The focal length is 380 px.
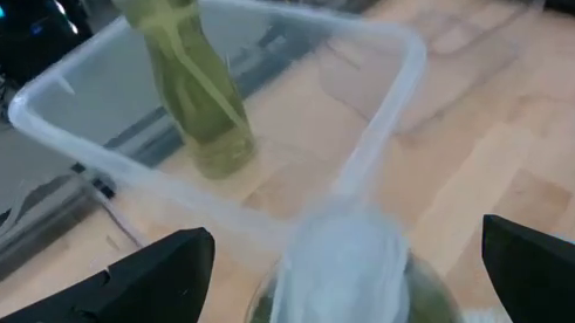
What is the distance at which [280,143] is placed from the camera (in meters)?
0.42

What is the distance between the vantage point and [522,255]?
3.31 inches

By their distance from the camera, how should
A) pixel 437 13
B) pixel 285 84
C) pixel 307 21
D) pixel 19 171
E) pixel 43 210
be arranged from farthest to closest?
pixel 19 171
pixel 437 13
pixel 285 84
pixel 43 210
pixel 307 21

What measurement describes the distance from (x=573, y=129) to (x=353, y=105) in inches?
9.00

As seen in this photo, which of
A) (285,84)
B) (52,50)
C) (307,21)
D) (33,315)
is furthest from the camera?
(52,50)

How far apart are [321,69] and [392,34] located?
226 millimetres

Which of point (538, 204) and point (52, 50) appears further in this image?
point (52, 50)

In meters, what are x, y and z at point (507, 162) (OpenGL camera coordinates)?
(0.216, -0.001, -0.358)

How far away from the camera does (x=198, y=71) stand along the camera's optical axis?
0.32m

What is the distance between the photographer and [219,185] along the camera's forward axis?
0.39 m

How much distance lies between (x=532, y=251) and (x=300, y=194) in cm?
29.2

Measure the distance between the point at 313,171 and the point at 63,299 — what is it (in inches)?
12.83

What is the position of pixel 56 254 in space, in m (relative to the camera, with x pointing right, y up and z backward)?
(-0.215, -0.087, -0.363)

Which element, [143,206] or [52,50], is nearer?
[143,206]

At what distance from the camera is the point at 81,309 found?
0.06m

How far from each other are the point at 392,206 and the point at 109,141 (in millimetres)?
258

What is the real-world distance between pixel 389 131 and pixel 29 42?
2373 mm

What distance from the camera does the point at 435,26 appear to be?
1.682 feet

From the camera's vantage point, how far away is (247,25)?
333mm

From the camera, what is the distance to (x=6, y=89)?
6.867ft

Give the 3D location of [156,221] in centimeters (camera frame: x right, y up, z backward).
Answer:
(-12.6, -5.8, -37.1)

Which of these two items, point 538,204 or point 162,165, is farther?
point 162,165

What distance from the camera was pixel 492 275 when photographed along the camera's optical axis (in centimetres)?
9.8
